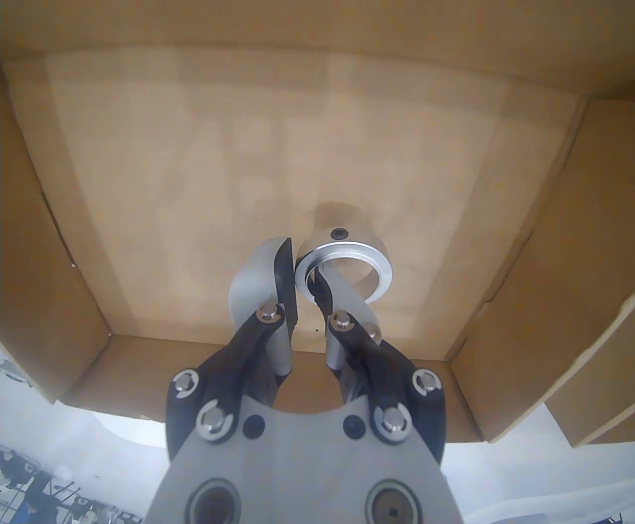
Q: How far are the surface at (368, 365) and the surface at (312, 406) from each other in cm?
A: About 12.3 cm.
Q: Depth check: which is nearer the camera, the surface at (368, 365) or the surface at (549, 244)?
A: The surface at (368, 365).
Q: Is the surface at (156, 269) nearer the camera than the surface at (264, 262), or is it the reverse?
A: The surface at (264, 262).
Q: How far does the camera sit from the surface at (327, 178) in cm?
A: About 13.1 cm.
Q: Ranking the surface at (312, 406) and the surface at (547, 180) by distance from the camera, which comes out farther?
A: The surface at (312, 406).
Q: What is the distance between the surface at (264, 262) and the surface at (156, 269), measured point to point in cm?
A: About 10.2 cm.
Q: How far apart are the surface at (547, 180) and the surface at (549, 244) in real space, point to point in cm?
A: About 3.5 cm.
